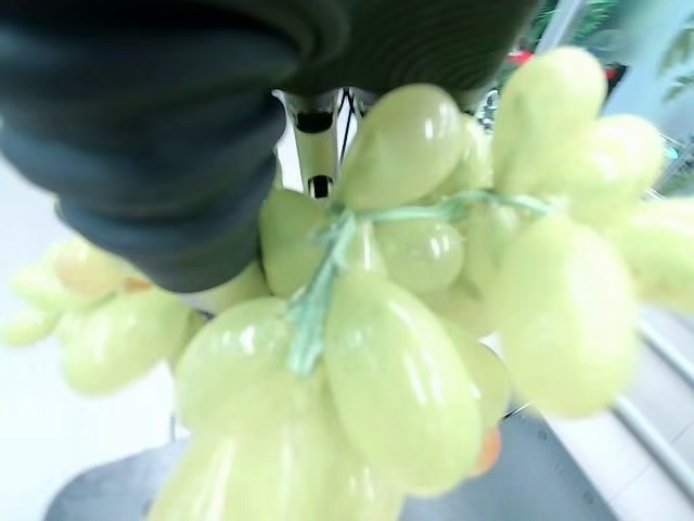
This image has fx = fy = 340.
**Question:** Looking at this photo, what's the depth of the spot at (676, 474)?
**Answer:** About 83.1 centimetres

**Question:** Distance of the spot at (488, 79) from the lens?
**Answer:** About 7.4 centimetres

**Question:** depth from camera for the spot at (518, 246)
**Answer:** About 7.7 centimetres

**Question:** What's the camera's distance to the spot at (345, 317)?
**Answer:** About 7.2 centimetres

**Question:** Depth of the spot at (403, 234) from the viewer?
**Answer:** About 8.4 centimetres

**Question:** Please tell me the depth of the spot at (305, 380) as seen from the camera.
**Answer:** About 7.3 centimetres

